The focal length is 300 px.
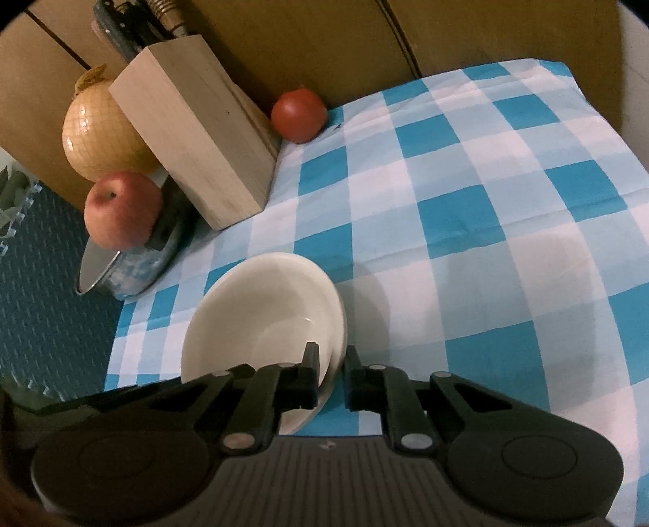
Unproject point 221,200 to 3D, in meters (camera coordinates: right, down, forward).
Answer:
(-0.112, -0.088, 0.302)

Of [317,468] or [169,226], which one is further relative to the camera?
[169,226]

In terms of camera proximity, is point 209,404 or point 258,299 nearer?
point 209,404

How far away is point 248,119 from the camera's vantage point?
31.4 cm

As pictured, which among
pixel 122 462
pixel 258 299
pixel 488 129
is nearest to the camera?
pixel 122 462

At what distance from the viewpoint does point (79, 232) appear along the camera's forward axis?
60.0 centimetres

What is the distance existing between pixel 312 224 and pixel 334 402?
15.5 cm

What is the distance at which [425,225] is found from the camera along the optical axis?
0.210m

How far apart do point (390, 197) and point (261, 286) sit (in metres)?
0.129

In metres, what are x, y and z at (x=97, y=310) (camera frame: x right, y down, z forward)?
(-0.612, 0.075, 0.635)

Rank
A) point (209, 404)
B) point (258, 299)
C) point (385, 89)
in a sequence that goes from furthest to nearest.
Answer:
point (385, 89) → point (258, 299) → point (209, 404)

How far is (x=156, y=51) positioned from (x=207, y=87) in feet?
0.244

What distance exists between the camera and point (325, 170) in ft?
0.979

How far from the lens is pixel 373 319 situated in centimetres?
19.6

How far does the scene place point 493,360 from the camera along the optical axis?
147mm

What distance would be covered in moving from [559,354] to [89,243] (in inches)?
23.78

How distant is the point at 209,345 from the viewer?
178mm

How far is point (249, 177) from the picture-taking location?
0.298 metres

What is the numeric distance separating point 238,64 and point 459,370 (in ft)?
1.332

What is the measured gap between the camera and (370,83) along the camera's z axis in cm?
33.0

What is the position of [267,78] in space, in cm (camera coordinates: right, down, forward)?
(-7.7, -26.6, 32.3)

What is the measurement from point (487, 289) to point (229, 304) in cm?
16.1
